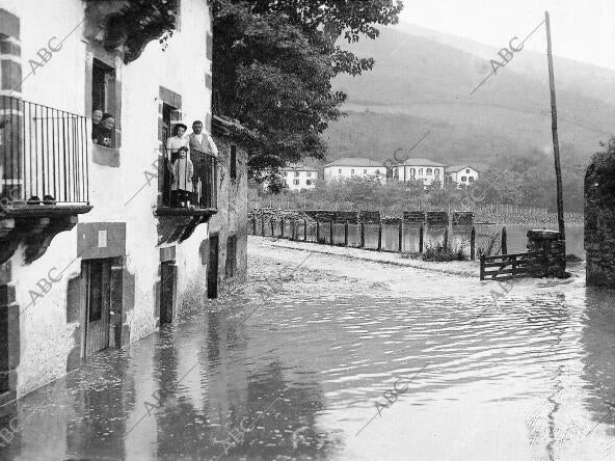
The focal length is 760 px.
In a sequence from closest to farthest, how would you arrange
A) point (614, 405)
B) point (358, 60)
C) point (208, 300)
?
point (614, 405) < point (208, 300) < point (358, 60)

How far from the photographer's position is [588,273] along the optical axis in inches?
849

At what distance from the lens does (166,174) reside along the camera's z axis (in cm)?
1447

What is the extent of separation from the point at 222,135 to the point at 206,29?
388 cm

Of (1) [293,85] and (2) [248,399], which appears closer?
(2) [248,399]

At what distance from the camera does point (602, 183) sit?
2042 centimetres

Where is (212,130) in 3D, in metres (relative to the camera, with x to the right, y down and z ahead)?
(-2.46, -2.60, 19.64)

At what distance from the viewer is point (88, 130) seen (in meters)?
11.1

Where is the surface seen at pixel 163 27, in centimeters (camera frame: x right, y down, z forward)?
(-224, -316, 1179)

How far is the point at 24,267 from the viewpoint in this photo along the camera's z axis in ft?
30.1

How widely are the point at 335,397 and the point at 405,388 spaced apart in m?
1.00

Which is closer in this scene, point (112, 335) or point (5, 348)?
point (5, 348)

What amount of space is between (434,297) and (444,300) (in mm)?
743

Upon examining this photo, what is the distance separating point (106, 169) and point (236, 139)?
10.3m

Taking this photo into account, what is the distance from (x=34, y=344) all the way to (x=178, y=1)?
21.3 feet

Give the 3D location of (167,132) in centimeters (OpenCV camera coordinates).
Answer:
(-281, -197, 1522)

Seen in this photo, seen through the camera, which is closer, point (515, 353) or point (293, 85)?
point (515, 353)

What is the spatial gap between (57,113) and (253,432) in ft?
15.0

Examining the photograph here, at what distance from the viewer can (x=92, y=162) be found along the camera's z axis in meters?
11.3

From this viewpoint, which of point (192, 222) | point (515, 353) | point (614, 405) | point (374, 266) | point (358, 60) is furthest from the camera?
point (374, 266)

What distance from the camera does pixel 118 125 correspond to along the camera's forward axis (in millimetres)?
12355

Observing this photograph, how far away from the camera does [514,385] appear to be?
31.6 ft

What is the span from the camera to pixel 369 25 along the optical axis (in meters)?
22.8
